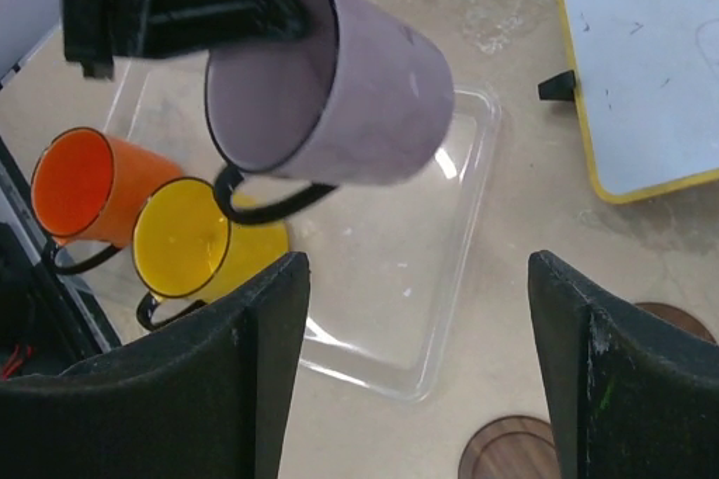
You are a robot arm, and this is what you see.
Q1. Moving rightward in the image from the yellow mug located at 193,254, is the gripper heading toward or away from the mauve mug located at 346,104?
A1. toward

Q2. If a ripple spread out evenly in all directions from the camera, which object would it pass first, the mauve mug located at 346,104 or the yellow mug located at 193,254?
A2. the mauve mug

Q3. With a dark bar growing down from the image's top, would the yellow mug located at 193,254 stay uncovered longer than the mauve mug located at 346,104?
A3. yes

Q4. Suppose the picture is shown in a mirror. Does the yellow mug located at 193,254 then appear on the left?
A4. no

